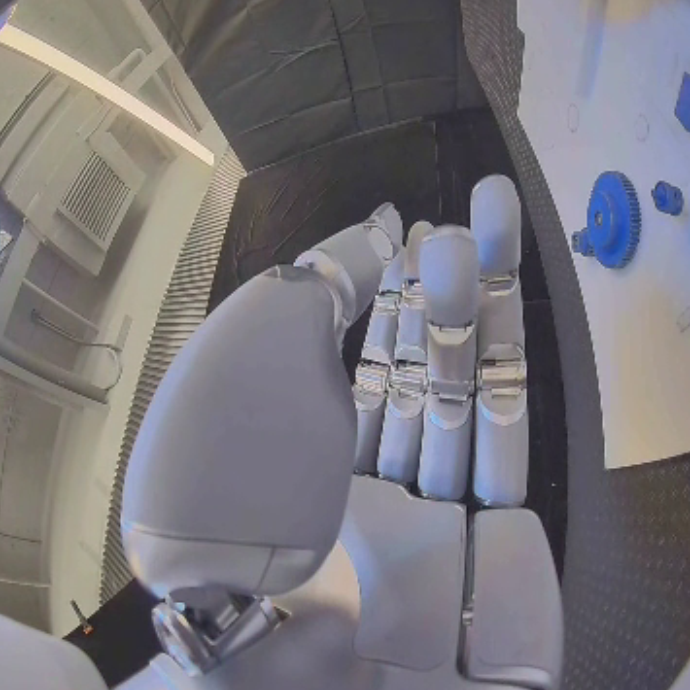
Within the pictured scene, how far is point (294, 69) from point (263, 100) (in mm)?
211

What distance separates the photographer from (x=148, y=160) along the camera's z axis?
5.403 ft

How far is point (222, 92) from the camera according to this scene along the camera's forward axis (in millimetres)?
974

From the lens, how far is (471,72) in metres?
0.824

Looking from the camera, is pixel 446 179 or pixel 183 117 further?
pixel 183 117

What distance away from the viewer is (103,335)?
132.0 cm

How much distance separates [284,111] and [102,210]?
4.668ft

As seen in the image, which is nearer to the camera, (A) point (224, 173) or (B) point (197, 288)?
(B) point (197, 288)

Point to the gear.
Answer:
(609, 218)

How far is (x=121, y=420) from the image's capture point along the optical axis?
1.039m

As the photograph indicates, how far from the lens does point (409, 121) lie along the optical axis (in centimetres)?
102.8

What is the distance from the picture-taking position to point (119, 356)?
1.196 m

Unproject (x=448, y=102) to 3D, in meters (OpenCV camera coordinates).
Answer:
(0.493, -0.882, 0.952)

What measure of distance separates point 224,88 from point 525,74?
4.368 ft

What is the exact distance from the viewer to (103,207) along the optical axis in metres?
1.243

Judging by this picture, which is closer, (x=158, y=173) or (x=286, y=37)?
(x=286, y=37)

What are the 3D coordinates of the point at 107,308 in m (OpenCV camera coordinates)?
(-1.698, -0.181, 1.400)

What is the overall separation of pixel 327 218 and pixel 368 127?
0.497m
